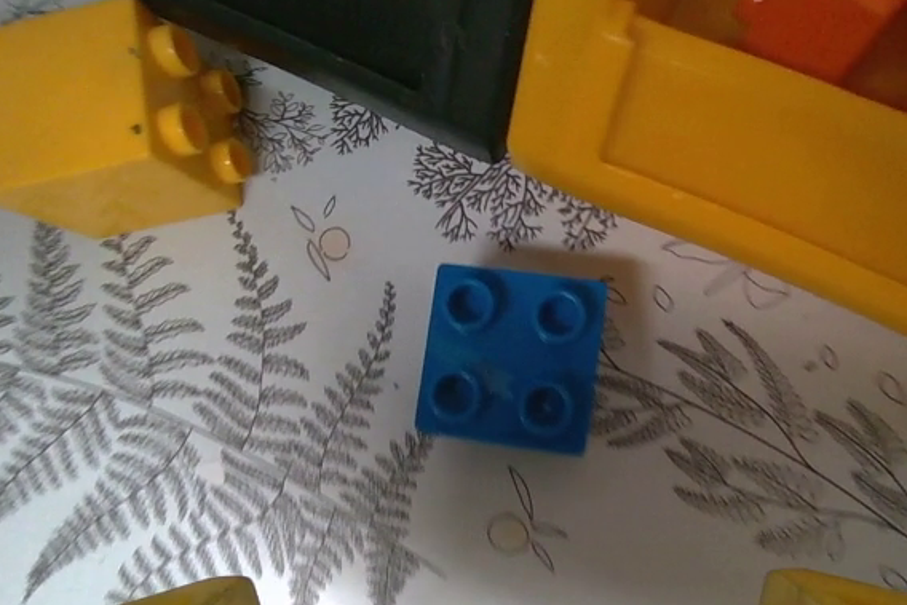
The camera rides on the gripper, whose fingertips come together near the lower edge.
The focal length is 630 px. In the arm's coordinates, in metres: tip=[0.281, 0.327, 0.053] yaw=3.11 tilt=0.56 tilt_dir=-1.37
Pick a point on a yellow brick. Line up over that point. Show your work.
Yellow brick: pixel (99, 154)
Where the gripper would land: (533, 555)
Gap right in the image ≈ -0.074 m
Gap up in the image ≈ 0.077 m
Image right, in the arm's axes = (cos(yaw), sin(yaw)) = (cos(3.11), sin(3.11)) = (-1.000, 0.032)
Image up, in the arm's axes = (-sin(yaw), cos(yaw)) = (-0.032, -1.000)
Move = gap right × image right + gap up × image up = -0.074 × (-1.000, 0.032) + 0.077 × (-0.032, -1.000) = (0.072, -0.079) m
Goal = tip + move = (0.281, 0.327) + (0.072, -0.079) = (0.353, 0.248) m
Length of the move = √(0.072² + (-0.079)²) = 0.107 m
Lined up before the move (within 0.02 m)? 0.107 ≥ 0.02, so no
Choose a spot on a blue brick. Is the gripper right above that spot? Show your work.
Blue brick: pixel (514, 337)
Where the gripper would land: (533, 555)
Gap right in the image ≈ 0.000 m
Gap up in the image ≈ 0.043 m
Image right, in the arm's axes = (cos(yaw), sin(yaw)) = (cos(3.11), sin(3.11)) = (-1.000, 0.032)
Image up, in the arm's axes = (-sin(yaw), cos(yaw)) = (-0.032, -1.000)
Move = gap right × image right + gap up × image up = 0.000 × (-1.000, 0.032) + 0.043 × (-0.032, -1.000) = (-0.001, -0.043) m
Goal = tip + move = (0.281, 0.327) + (-0.001, -0.043) = (0.280, 0.284) m
Length of the move = √((-0.001)² + (-0.043)²) = 0.043 m
Lined up (within 0.02 m)? 0.043 ≥ 0.02, so no
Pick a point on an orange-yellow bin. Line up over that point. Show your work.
Orange-yellow bin: pixel (826, 189)
Where the gripper would land: (533, 555)
Gap right in the image ≈ 0.046 m
Gap up in the image ≈ 0.059 m
Image right, in the arm's axes = (cos(yaw), sin(yaw)) = (cos(3.11), sin(3.11)) = (-1.000, 0.032)
Image up, in the arm's axes = (-sin(yaw), cos(yaw)) = (-0.032, -1.000)
Move = gap right × image right + gap up × image up = 0.046 × (-1.000, 0.032) + 0.059 × (-0.032, -1.000) = (-0.048, -0.058) m
Goal = tip + move = (0.281, 0.327) + (-0.048, -0.058) = (0.233, 0.269) m
Length of the move = √((-0.048)² + (-0.058)²) = 0.075 m
Lined up before the move (within 0.02 m)? 0.075 ≥ 0.02, so no
